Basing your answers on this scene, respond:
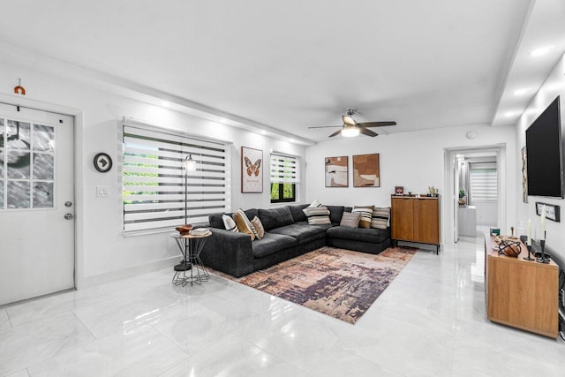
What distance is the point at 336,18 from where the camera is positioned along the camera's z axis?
201 centimetres

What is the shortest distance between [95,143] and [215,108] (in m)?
1.76

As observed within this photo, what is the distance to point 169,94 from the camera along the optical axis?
141 inches

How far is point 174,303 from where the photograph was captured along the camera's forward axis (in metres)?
2.72

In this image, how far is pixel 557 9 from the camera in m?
1.65

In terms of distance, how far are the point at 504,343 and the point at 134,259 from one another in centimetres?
408

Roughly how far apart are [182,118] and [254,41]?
2277 mm

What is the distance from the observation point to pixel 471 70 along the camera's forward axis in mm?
2820

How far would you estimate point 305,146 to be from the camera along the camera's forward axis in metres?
7.09

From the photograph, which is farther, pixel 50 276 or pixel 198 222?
pixel 198 222

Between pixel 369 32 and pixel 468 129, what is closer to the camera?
pixel 369 32

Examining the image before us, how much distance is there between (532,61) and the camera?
235 centimetres

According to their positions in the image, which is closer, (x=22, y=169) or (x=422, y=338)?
(x=422, y=338)

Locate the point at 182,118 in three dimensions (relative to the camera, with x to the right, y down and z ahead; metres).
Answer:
(-1.61, -1.12, 4.16)

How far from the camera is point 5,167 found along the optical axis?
8.88 ft

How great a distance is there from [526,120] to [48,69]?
5.99m

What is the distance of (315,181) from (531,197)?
4.42m

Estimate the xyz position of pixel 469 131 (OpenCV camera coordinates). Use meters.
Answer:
(3.66, -1.11, 5.07)

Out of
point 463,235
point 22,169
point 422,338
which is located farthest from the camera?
point 463,235

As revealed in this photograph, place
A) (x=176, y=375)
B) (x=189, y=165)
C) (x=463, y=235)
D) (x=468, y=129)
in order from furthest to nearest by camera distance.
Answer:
(x=463, y=235) → (x=468, y=129) → (x=189, y=165) → (x=176, y=375)

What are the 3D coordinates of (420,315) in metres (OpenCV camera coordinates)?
(1.32, 1.21, 2.47)

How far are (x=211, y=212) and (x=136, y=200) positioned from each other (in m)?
1.32

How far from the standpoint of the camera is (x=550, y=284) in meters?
2.09
